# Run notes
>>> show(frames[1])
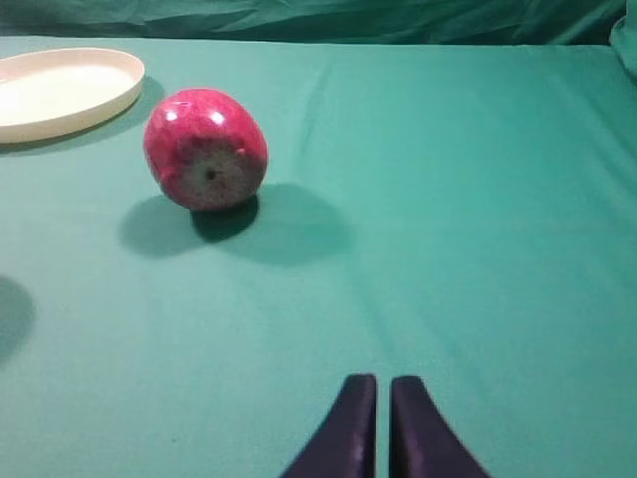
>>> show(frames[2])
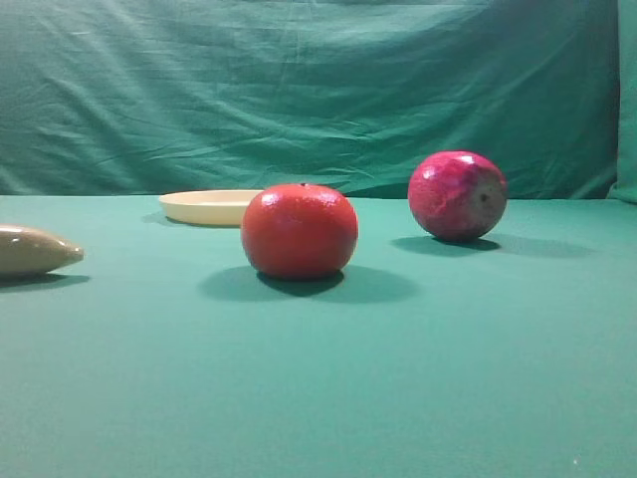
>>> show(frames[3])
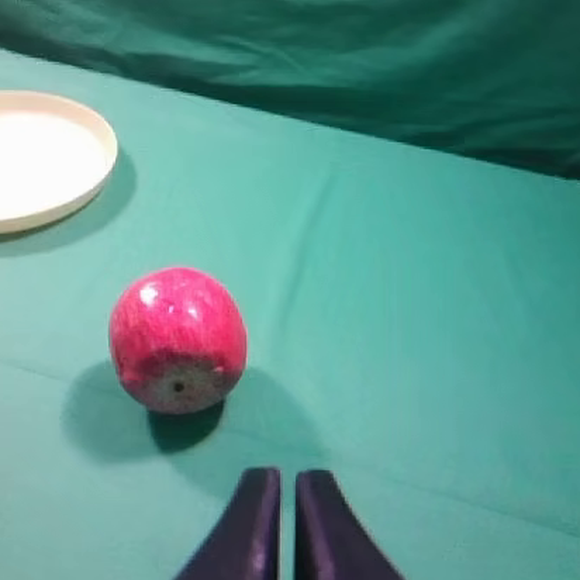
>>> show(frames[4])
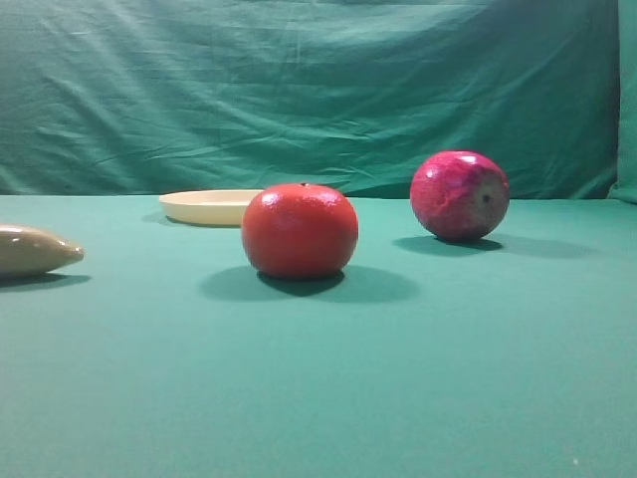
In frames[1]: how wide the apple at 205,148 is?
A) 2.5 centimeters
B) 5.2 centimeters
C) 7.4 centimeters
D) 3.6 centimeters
C
